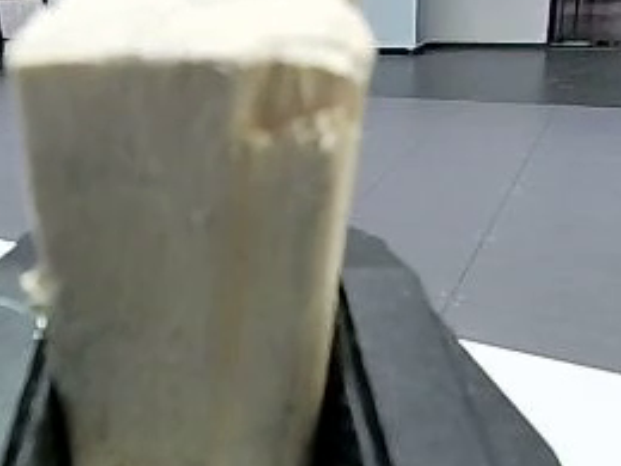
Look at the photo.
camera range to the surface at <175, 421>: 0.07 meters.
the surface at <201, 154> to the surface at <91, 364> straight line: 0.02 meters.
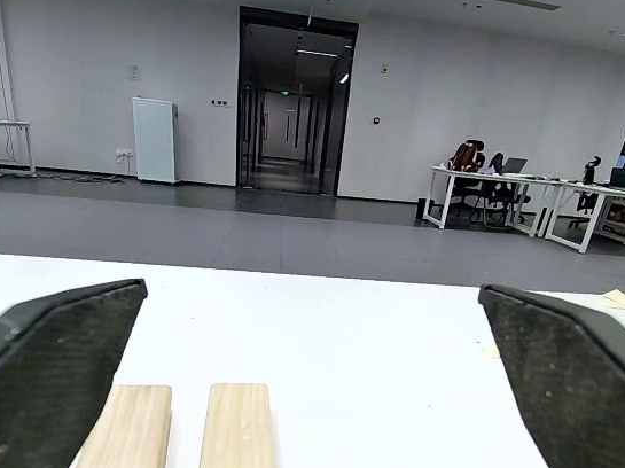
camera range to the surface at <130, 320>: 0.09 meters.
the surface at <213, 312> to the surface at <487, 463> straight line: 0.26 meters.
